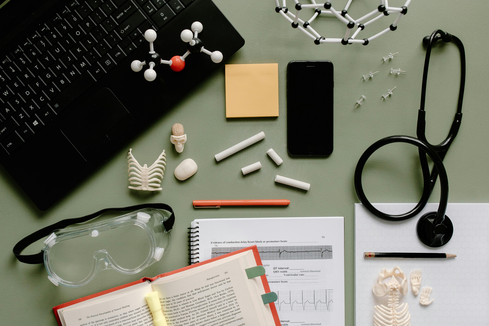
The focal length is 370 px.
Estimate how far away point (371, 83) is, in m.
0.550
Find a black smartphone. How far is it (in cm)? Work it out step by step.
Location: (309, 108)
Edge pixels: (309, 61), (309, 155)
Size in the image = 155 − 61 = 94 px
Actual size ≈ 13.7 cm
Depth = focal length × actual size / size in the image = 370 × 13.7 / 94 = 53.9 cm
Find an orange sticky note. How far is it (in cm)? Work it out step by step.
Location: (252, 90)
Edge pixels: (235, 117), (268, 63)
Size in the image = √((268 − 235)² + (117 − 63)²) = 63 px
Actual size ≈ 9.2 cm
Depth = focal length × actual size / size in the image = 370 × 9.2 / 63 = 54.0 cm
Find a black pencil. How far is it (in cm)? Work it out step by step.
Location: (406, 255)
Edge pixels: (363, 254), (456, 255)
Size in the image = √((456 − 363)² + (255 − 254)²) = 93 px
Actual size ≈ 13.7 cm
Depth = focal length × actual size / size in the image = 370 × 13.7 / 93 = 54.5 cm
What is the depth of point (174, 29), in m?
0.515
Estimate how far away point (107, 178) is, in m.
0.549
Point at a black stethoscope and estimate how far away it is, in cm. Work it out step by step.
Location: (436, 220)
Edge pixels: (417, 236), (442, 31)
Size in the image = √((442 − 417)² + (236 − 31)²) = 207 px
Actual size ≈ 29.8 cm
Depth = focal length × actual size / size in the image = 370 × 29.8 / 207 = 53.3 cm
